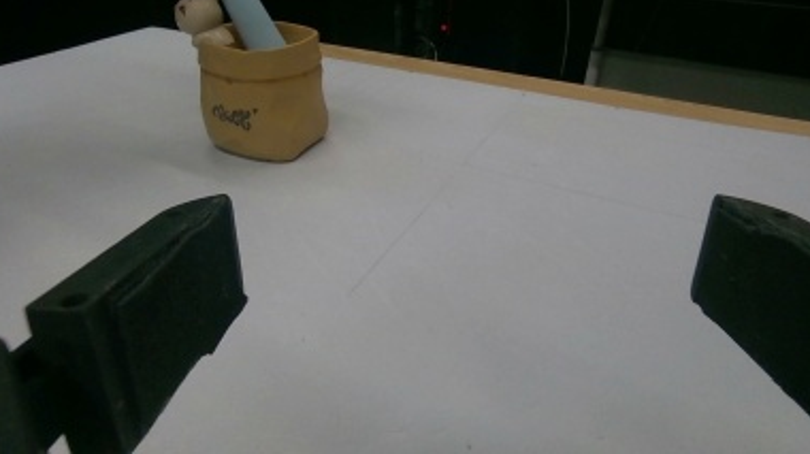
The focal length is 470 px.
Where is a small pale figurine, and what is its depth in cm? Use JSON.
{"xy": [197, 9], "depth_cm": 27.4}
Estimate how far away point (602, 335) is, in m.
0.192
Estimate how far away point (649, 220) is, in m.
0.258
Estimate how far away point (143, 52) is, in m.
0.524
